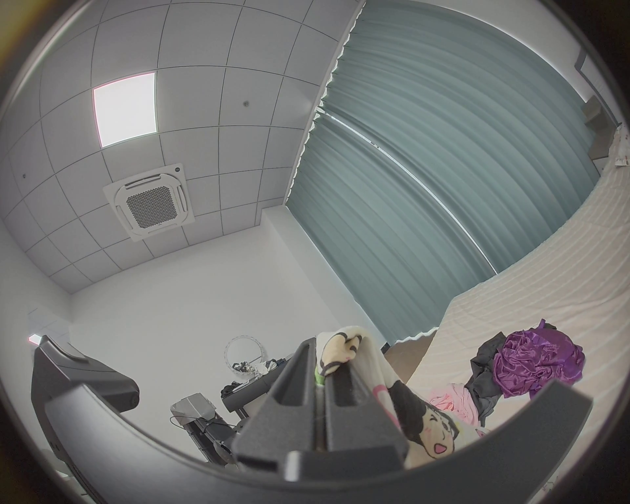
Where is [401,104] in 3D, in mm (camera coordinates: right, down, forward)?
(758, -1286, 1083)

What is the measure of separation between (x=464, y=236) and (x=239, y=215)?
9.512 feet

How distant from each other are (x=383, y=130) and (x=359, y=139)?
28.4 centimetres

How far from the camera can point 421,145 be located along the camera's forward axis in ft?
3.696

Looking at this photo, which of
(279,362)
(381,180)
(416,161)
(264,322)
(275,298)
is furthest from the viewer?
(275,298)

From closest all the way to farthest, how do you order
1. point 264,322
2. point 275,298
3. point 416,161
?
1. point 416,161
2. point 264,322
3. point 275,298

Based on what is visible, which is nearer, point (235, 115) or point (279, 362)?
point (235, 115)

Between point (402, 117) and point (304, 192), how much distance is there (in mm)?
1687

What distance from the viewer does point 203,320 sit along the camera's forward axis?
186.2 cm

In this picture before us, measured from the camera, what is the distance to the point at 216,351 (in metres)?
1.707

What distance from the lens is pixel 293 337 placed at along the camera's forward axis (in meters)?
2.151

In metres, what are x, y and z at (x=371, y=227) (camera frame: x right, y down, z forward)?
(0.630, -0.280, 1.834)

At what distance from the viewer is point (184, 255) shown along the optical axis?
2.224 metres

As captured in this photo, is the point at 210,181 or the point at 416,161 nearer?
the point at 416,161

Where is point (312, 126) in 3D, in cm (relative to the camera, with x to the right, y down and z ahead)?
(-3.7, -167.5, 195.2)

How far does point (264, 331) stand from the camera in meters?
2.063

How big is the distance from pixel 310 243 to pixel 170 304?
225.2 centimetres

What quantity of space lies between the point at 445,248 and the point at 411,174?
0.720 m

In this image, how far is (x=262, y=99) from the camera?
4.467 feet

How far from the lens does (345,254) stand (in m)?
2.285

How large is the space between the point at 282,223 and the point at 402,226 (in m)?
1.877

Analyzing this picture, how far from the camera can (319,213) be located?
7.944 feet
